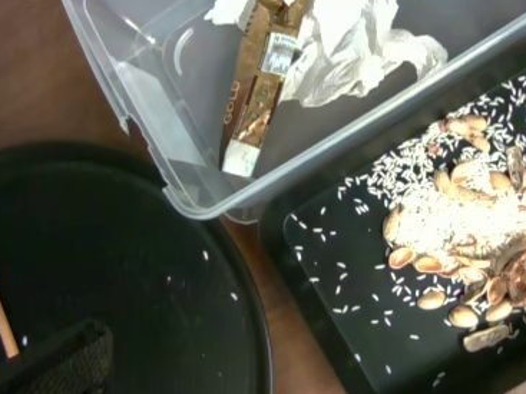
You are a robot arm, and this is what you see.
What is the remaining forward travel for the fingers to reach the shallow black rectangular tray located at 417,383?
17.3 cm.
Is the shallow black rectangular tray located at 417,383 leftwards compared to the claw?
No.
